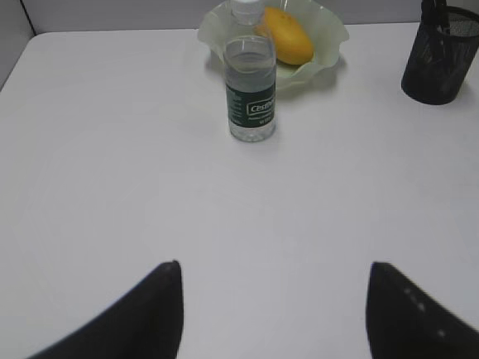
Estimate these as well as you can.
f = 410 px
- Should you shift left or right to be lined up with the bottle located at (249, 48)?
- Left
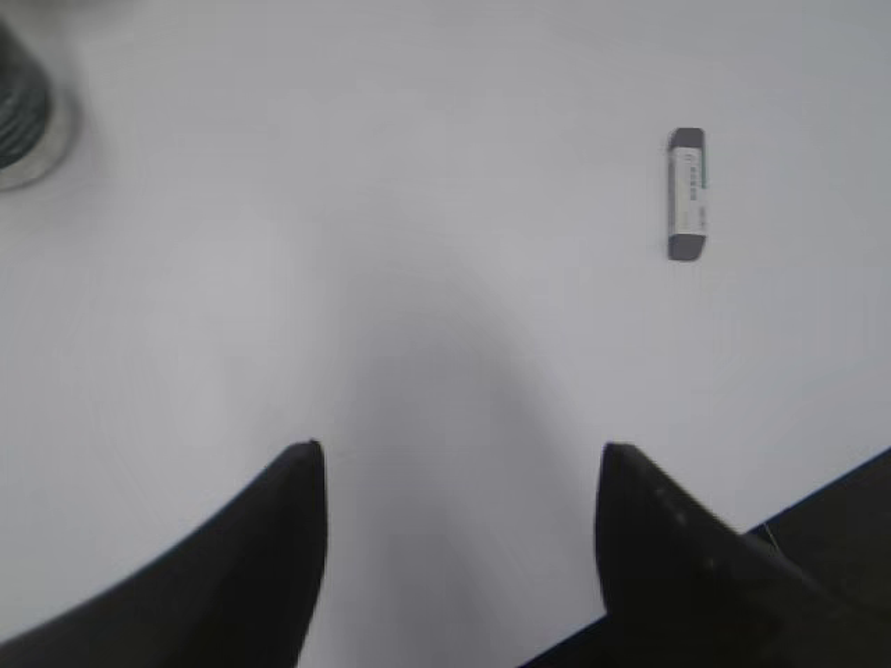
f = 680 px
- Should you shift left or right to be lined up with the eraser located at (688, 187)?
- Right
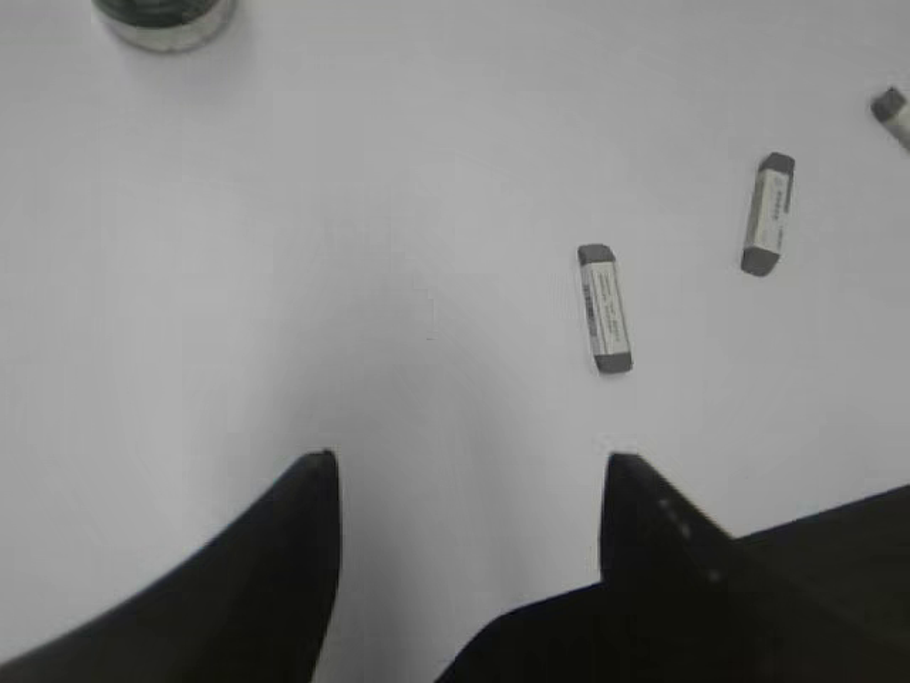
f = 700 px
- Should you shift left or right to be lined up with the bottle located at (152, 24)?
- Left
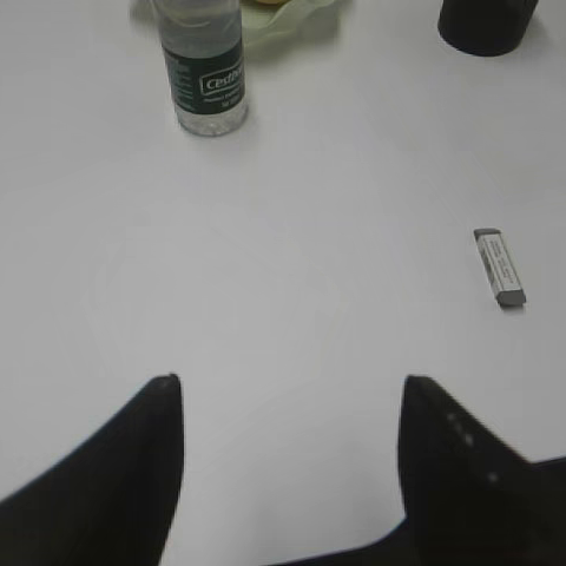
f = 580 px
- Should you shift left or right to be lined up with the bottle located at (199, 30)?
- Left
